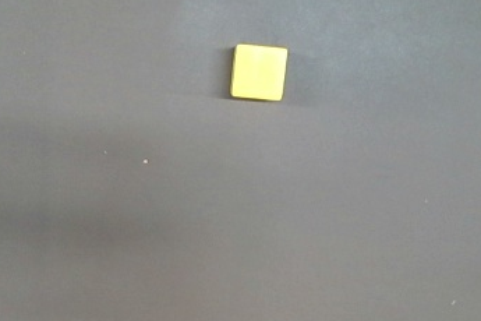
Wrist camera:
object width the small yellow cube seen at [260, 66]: 2.0 inches
